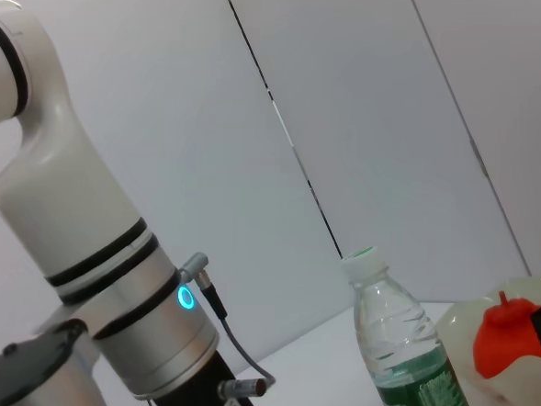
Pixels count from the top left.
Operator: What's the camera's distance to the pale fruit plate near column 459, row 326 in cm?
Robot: ~57.1 cm
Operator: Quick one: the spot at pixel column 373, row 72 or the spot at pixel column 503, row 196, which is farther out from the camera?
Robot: the spot at pixel column 373, row 72
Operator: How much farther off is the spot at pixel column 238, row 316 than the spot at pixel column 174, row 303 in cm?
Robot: ~56.7 cm
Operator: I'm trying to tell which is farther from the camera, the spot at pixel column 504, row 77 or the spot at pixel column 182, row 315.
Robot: the spot at pixel column 504, row 77
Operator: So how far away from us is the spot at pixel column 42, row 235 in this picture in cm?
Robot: ~33.8 cm
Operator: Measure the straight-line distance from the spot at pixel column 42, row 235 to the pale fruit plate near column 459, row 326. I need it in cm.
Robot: ~41.8 cm
